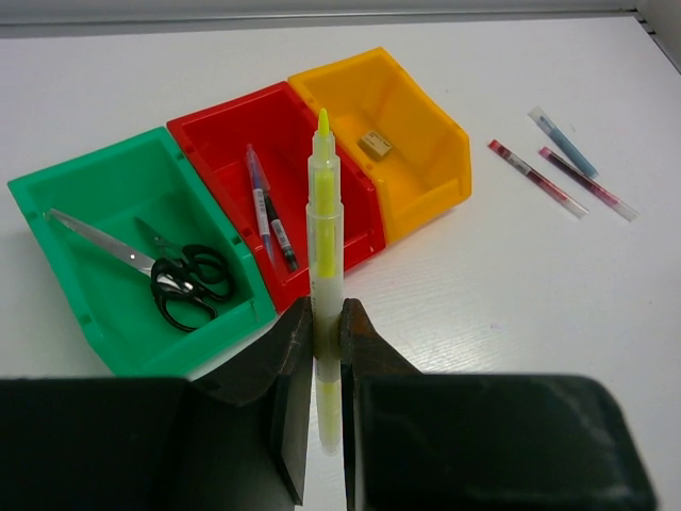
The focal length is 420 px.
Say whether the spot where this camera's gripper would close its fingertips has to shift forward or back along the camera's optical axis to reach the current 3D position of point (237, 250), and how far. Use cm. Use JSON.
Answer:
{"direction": "forward", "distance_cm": 14.7}

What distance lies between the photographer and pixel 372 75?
0.438m

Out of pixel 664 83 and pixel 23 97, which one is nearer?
pixel 23 97

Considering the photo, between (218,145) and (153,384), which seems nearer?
(153,384)

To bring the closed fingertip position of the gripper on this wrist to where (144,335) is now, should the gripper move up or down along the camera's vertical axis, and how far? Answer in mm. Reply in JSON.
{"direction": "down", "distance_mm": 43}

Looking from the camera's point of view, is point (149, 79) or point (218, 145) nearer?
point (218, 145)

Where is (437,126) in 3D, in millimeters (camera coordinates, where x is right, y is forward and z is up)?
(92, 406, 132)

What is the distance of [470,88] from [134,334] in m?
0.489

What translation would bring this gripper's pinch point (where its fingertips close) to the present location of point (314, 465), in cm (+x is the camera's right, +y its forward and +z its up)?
(-1.7, 17.1, -14.2)

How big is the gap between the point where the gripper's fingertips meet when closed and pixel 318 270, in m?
0.032

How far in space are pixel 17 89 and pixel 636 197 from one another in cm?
70.9

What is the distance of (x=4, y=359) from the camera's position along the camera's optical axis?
310mm

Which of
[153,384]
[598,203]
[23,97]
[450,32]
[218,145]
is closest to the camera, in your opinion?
[153,384]

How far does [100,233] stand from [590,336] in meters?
0.460

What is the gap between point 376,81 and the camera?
1.444 ft

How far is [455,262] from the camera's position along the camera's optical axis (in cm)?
42.5

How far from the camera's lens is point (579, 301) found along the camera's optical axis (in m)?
0.434

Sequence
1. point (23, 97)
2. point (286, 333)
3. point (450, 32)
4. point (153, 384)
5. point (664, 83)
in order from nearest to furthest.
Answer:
point (153, 384)
point (286, 333)
point (23, 97)
point (450, 32)
point (664, 83)

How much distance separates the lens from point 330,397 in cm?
14.3

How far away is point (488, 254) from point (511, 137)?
0.179m

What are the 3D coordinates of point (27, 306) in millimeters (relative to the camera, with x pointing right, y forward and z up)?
(-253, 328, -36)

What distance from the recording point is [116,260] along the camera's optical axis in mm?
342

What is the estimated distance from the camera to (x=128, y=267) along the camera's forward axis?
34.4cm

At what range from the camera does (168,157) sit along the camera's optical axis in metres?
0.323

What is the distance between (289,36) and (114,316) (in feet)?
1.288

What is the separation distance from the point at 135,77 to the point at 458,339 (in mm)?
433

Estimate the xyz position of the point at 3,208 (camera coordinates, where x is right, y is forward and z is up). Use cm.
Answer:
(-29.5, 35.7, 4.6)
